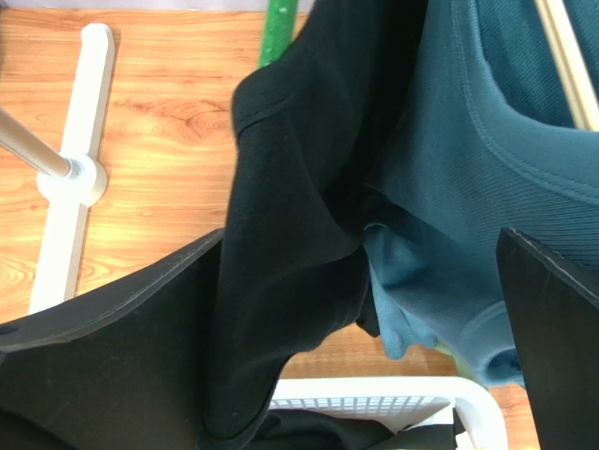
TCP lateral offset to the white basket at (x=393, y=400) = right: 2 cm
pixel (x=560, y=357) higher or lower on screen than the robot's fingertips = lower
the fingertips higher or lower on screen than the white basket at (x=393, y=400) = higher
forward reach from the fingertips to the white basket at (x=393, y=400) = 3 cm
